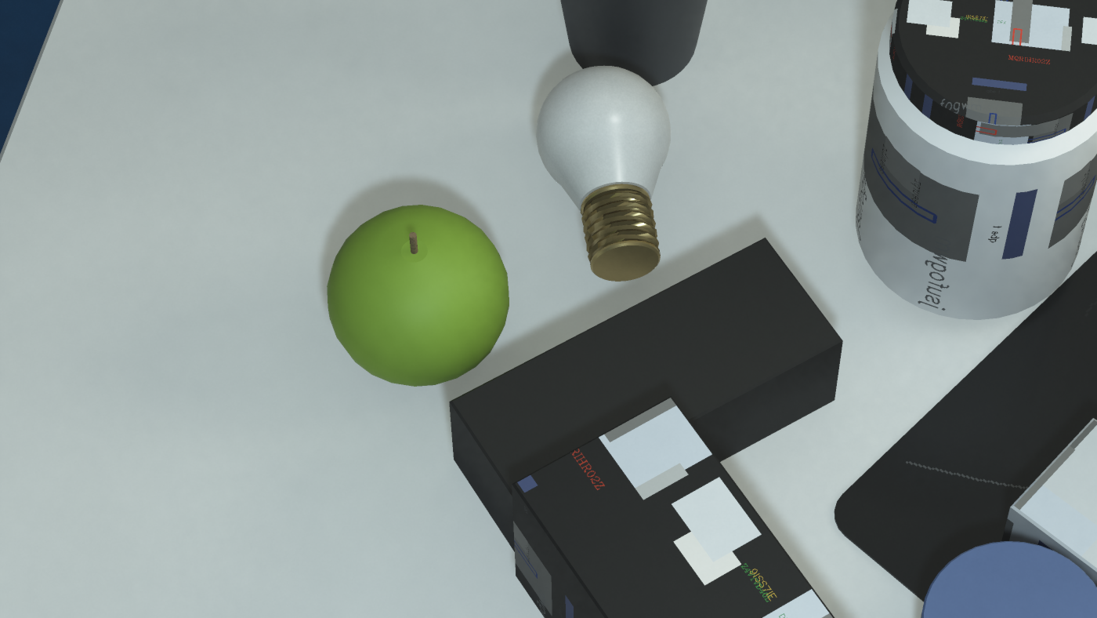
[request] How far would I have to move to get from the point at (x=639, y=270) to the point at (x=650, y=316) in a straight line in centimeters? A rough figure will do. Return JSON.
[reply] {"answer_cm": 4}
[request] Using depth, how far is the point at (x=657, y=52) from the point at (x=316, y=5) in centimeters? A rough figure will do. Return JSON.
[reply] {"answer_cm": 14}
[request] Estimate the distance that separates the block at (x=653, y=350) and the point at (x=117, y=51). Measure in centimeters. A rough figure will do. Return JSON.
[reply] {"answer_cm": 26}
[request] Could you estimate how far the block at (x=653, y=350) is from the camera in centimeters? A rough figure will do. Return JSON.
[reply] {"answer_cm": 104}
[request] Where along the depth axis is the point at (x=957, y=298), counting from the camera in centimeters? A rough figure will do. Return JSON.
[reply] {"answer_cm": 108}
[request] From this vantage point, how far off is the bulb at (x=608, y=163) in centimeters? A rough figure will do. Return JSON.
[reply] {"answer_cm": 109}
